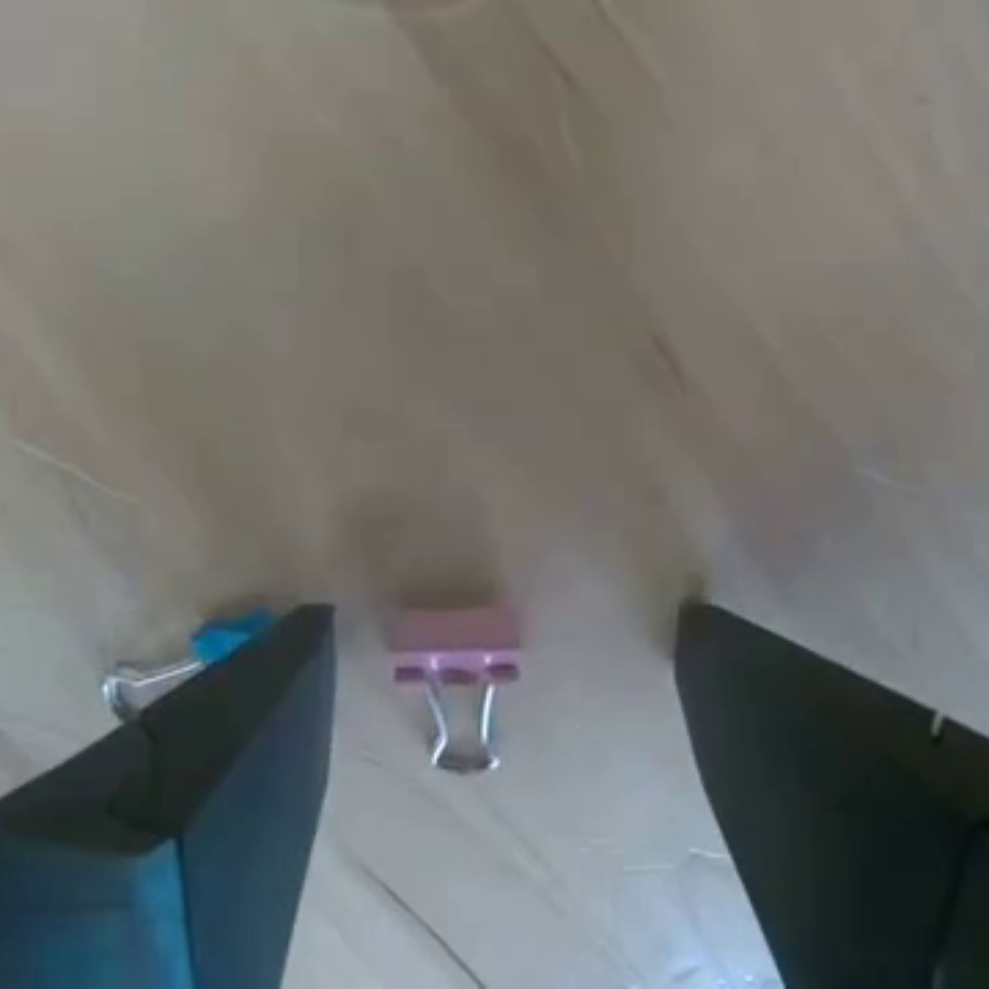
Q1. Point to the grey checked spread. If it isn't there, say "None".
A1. None

Q2. Lateral offset, tool tip to the small pink binder clip at pixel (449, 668)? If it isn't there, say "None".
A2. left: 1.0 centimeters

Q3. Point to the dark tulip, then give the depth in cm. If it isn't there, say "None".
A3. None

